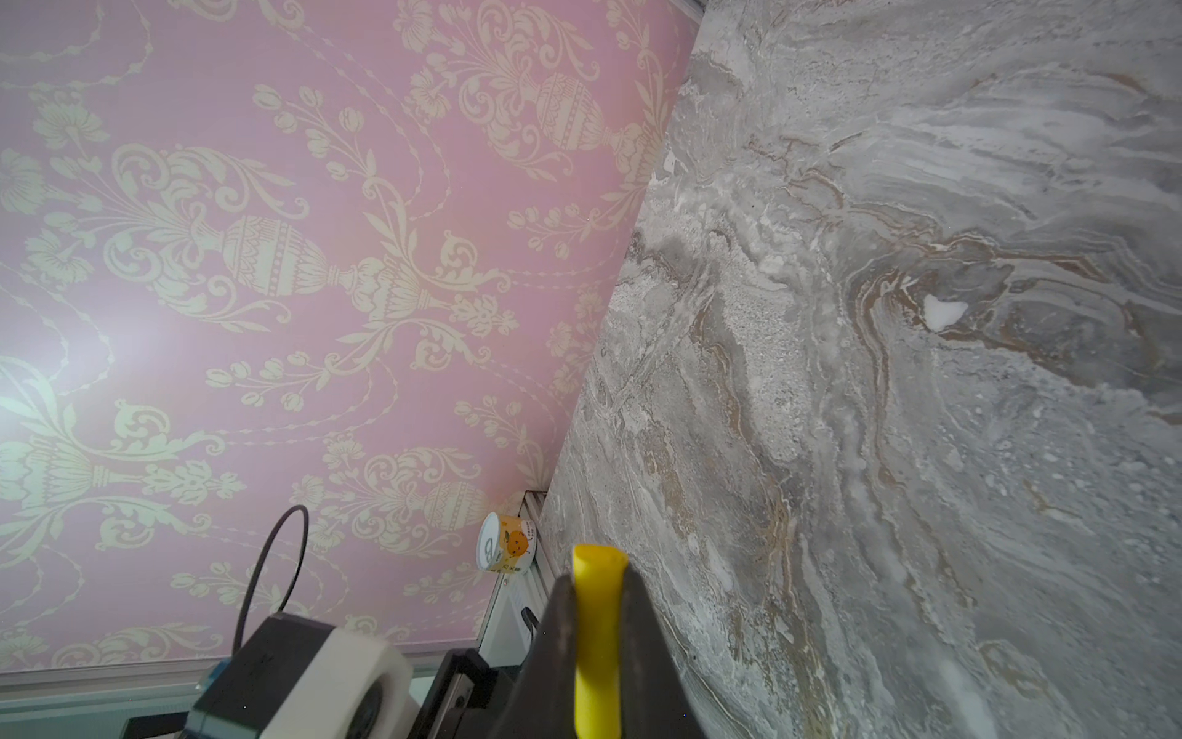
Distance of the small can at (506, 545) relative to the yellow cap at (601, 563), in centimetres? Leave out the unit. 54.6
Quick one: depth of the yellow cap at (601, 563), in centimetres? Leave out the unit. 9.5
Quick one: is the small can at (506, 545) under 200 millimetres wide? Yes
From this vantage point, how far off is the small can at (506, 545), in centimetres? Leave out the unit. 58.6
